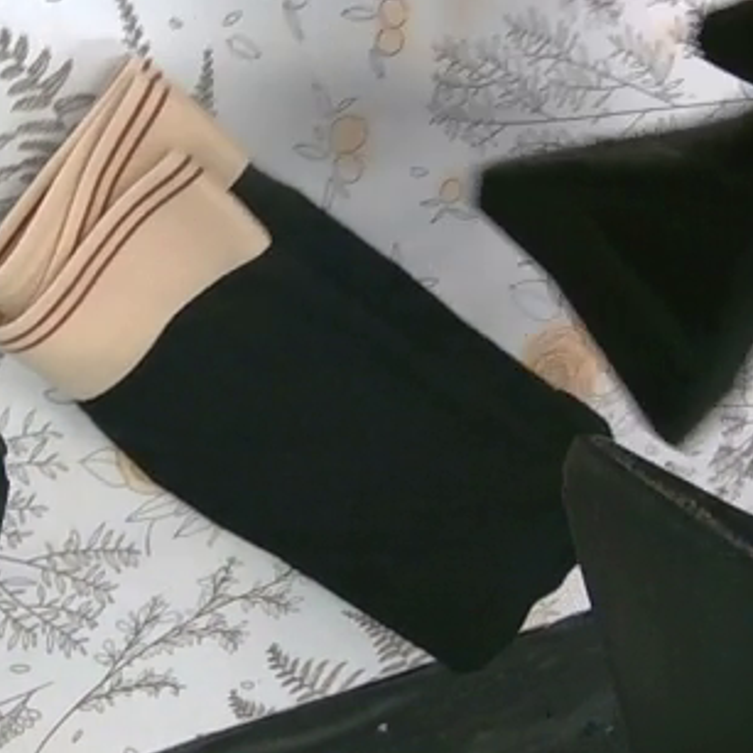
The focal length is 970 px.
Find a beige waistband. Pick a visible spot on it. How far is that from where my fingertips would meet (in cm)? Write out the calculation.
Where the fingertips would meet: pixel (283, 459), depth ≈ 14.9 cm
Beige waistband: pixel (128, 221), depth ≈ 22.7 cm
Ahead = object depth − fingertip depth = 22.7 − 14.9 = 7.8 cm
Right of the fingertips ≈ -3.7 cm
Down from the fingertips ≈ -4.6 cm
Total distance = √(ahead² + right² + down²) = √(7.8² + (-3.7)² + (-4.6)²) = 9.8 cm
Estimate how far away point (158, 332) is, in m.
0.246
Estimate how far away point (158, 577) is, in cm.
29.3
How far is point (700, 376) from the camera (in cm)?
19.4
